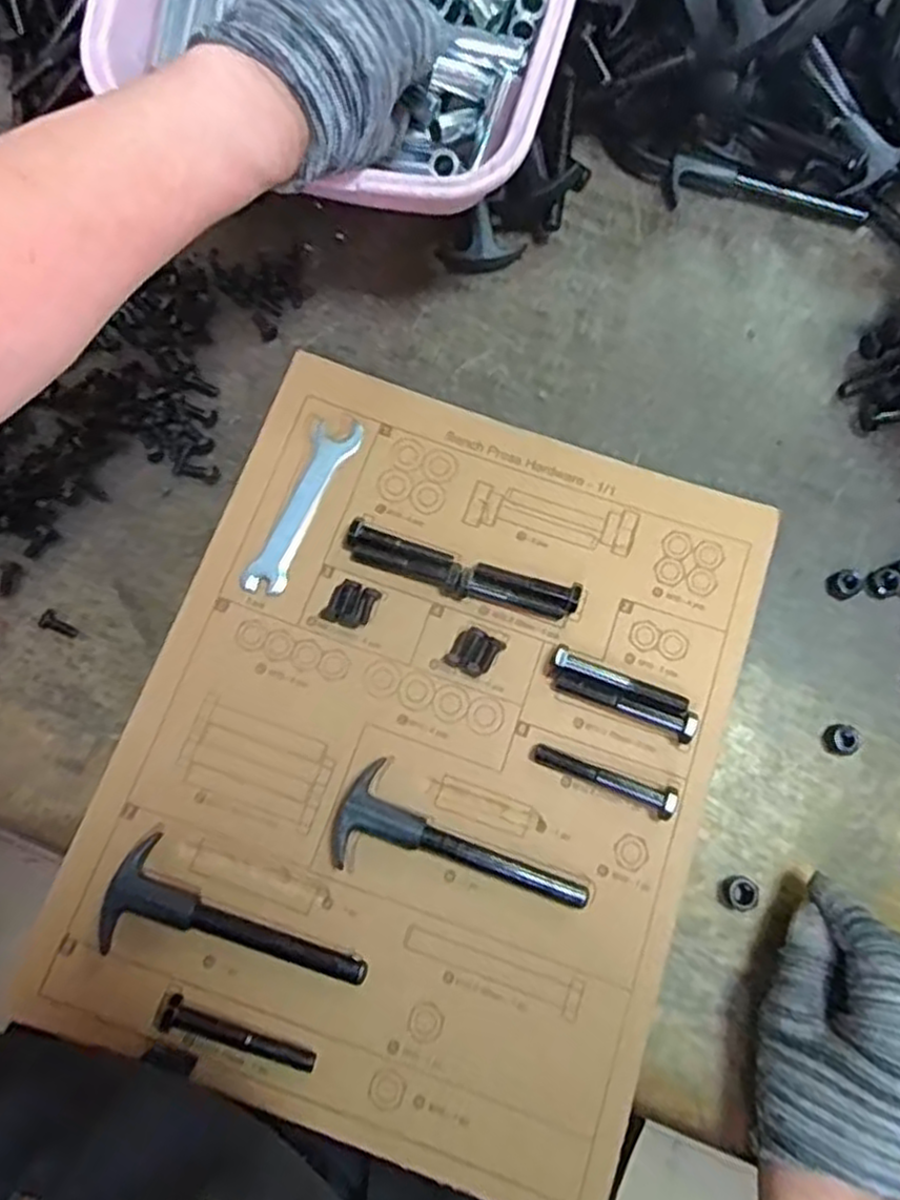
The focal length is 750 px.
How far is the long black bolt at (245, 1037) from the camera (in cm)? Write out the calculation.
Edges: (159, 1010), (315, 1054)
True size across the line of sight ≈ 7.8 cm
Apparent size = sqrt((315 - 159)^2 + (1054 - 1010)^2) = 162 px
Depth = focal length * true size / apparent size = 750 * 7.8 / 162 = 36.1 cm
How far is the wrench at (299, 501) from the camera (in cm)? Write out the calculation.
Edges: (354, 423), (268, 595)
True size across the line of sight ≈ 10.8 cm
Apparent size = sqrt((354 - 268)^2 + (595 - 423)^2) = 192 px
Depth = focal length * true size / apparent size = 750 * 10.8 / 192 = 42.2 cm
